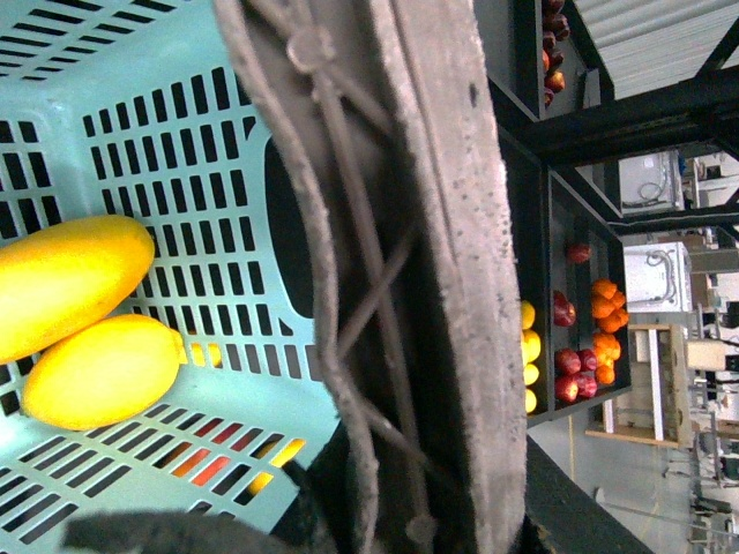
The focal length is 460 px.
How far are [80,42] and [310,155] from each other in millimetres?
245

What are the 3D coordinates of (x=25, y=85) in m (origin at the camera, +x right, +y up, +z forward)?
(-0.201, 0.116, 0.269)

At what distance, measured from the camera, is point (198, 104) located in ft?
0.856

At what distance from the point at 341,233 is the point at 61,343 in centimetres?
26.0

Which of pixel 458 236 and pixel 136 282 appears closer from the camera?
pixel 458 236

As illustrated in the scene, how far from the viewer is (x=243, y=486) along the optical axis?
23.4 centimetres

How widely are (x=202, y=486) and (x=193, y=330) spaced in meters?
0.108

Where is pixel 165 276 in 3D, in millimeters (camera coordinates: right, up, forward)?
(-134, 5, 304)

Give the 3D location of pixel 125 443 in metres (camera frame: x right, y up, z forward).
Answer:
(-0.143, -0.094, 0.269)

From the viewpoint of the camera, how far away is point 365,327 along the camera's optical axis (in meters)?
0.072

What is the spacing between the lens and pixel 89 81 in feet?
0.893

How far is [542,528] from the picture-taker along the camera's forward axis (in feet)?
0.218

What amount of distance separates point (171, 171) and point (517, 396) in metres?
0.266

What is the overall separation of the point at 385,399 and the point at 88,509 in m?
0.229

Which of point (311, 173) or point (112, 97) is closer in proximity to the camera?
point (311, 173)

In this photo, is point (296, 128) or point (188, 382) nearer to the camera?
point (296, 128)

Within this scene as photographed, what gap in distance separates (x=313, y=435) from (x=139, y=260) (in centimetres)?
15.0

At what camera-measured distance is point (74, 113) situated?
288 millimetres

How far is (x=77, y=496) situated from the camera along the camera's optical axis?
234 millimetres

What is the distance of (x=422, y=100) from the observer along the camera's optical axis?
2.60 inches

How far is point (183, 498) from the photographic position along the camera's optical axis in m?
0.232
